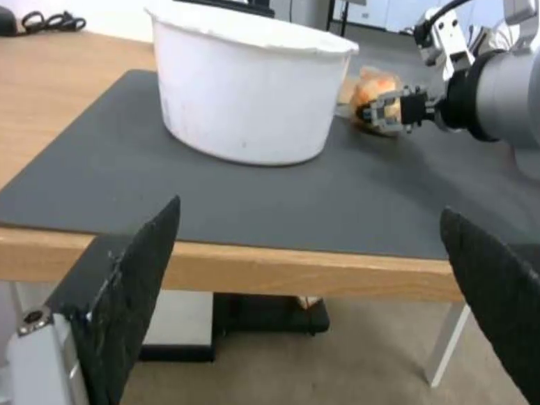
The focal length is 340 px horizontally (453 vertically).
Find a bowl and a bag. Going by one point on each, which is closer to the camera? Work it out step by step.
Bowl: pixel (248, 99), depth: about 31.2 cm
Bag: pixel (373, 86), depth: about 47.4 cm
Depths: 31.2 < 47.4
Answer: bowl
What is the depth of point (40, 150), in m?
0.309
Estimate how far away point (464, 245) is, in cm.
11.2
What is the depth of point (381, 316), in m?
1.464
